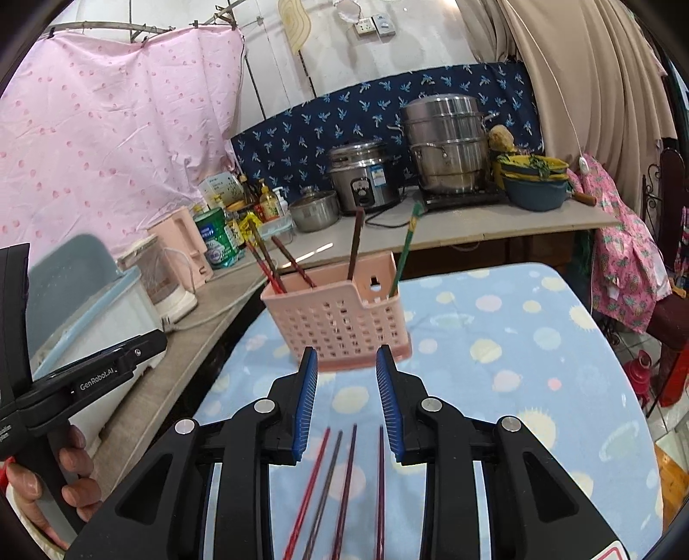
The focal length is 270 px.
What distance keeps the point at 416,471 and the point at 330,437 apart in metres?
0.118

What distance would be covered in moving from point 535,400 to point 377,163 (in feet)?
2.756

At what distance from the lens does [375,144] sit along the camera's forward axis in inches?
32.91

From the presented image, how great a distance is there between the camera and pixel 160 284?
650 millimetres

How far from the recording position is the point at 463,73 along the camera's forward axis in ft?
2.509

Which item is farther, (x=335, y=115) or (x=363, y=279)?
(x=335, y=115)

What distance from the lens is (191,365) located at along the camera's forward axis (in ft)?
1.335

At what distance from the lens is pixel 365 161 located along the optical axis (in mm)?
844

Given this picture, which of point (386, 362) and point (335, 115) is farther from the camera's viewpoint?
point (335, 115)

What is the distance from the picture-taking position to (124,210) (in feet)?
1.930

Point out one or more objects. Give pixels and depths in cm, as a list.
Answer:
- blue cloth (517, 353): 31.1 cm

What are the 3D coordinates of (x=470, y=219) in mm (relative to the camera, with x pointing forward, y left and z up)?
(681, -351, 197)

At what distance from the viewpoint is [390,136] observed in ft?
3.282

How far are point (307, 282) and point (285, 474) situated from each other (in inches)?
10.62

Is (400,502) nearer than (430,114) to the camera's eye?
Yes

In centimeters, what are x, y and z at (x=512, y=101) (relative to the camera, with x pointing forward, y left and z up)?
(72.0, -67.5, 76.2)

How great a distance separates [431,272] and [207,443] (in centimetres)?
76.0

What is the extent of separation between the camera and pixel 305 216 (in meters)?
0.916
